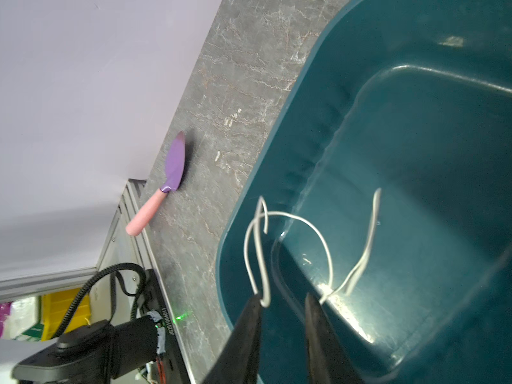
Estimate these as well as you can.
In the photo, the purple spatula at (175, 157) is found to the left of the gripper.
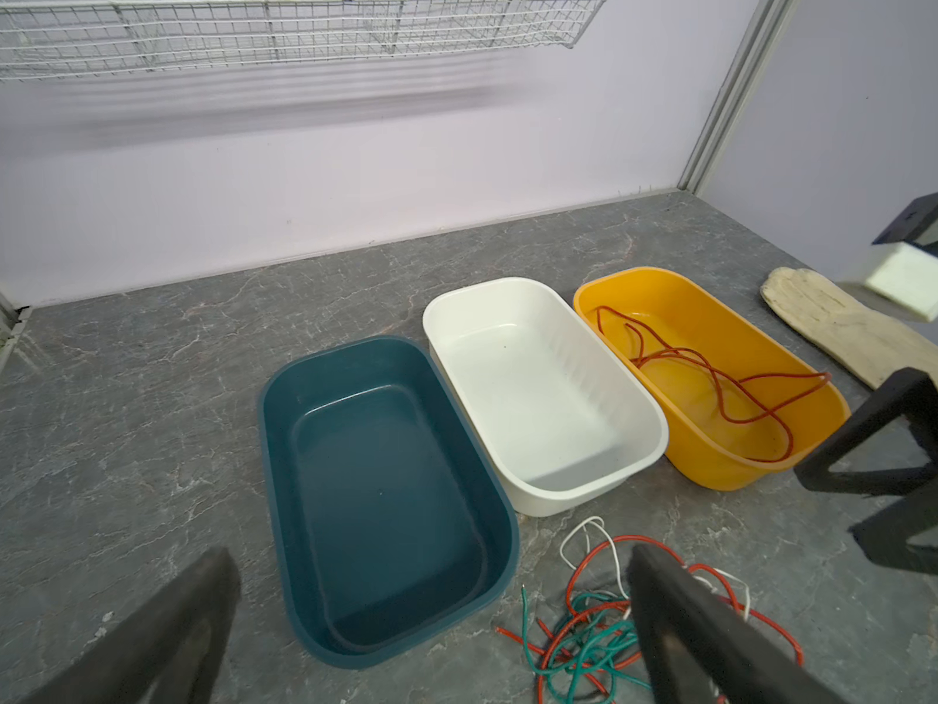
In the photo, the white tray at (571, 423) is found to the right of the gripper.
